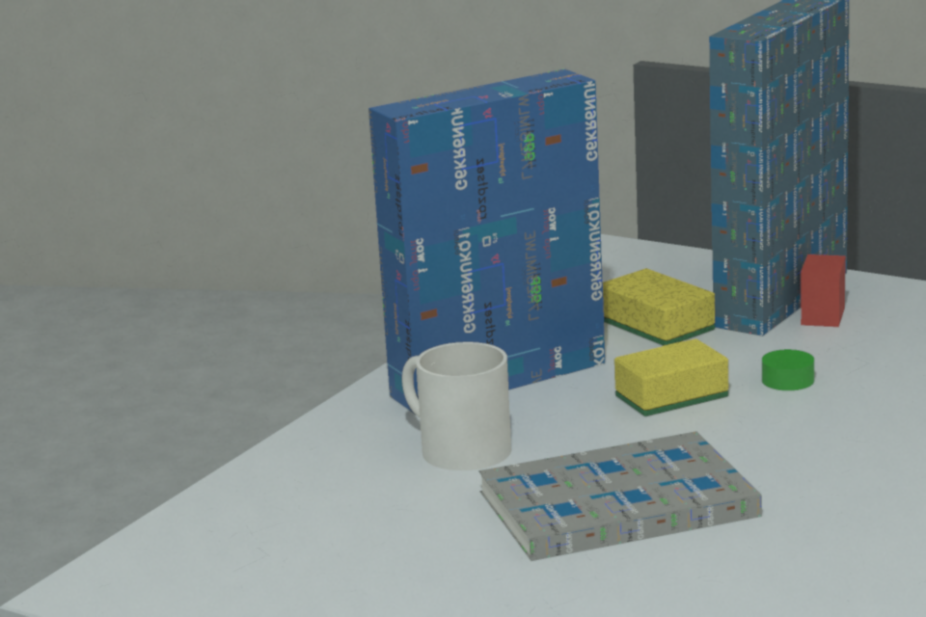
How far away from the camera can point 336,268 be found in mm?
4701

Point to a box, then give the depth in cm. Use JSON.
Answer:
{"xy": [776, 156], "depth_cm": 209.0}

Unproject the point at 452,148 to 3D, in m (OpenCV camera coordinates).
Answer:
(-0.009, -0.144, 1.929)

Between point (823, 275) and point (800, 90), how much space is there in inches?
7.28

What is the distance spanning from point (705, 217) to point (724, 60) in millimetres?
490

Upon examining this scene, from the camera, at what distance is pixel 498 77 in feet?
14.647

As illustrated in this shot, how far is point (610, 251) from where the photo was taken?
2.390m

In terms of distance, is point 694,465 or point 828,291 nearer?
point 694,465

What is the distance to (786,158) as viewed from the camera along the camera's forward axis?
2.109 metres

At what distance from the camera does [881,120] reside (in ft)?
7.744

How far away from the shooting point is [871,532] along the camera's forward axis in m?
1.725

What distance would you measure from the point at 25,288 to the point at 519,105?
309.5 cm

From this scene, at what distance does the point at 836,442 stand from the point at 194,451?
2247 millimetres

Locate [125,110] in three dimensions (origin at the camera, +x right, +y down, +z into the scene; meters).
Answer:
(-0.736, -0.433, 4.669)

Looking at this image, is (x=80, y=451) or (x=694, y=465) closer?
(x=694, y=465)

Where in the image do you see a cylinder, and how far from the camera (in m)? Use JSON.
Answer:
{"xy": [788, 369], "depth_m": 1.992}

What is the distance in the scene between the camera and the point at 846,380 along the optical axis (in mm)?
2016

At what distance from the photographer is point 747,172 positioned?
207.7cm

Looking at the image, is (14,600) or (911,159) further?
(911,159)
